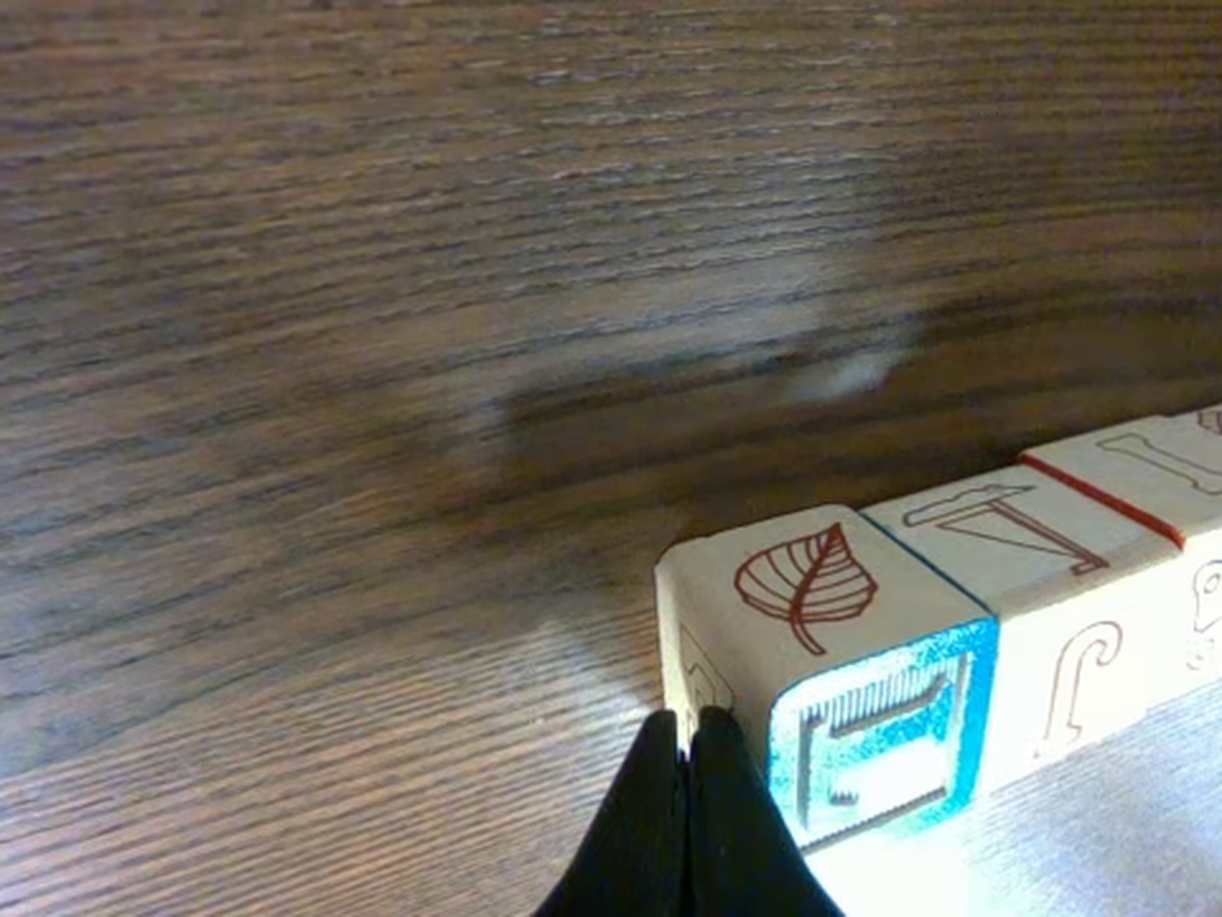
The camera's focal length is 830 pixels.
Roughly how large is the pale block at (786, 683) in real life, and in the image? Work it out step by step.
True span ≈ 4.2 cm
Opposite edges: (671, 705), (994, 646)
Apparent span = sqrt((994 - 671)^2 + (705 - 646)^2) = 328 px
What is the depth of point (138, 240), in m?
0.072
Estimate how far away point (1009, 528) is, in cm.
10.9
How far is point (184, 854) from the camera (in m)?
0.095
